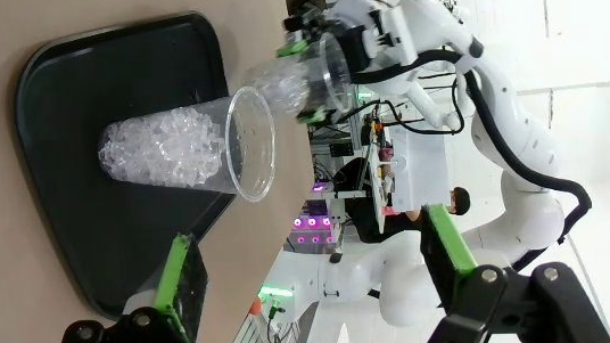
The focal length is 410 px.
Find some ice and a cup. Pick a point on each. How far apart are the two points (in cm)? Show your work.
Ice: at (174, 147), depth ≈ 30.9 cm
Cup: at (214, 145), depth ≈ 29.4 cm
Gap across the image ≈ 3.6 cm
Depth gap = 30.9 - 29.4 = 1.5 cm
Total distance = √(gap across the image² + depth gap²) = √(3.6² + 1.5²) = 3.9 cm
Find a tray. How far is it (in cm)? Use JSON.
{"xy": [90, 80], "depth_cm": 34.2}
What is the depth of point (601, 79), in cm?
352.7
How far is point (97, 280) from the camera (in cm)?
32.8
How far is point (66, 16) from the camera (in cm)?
31.2
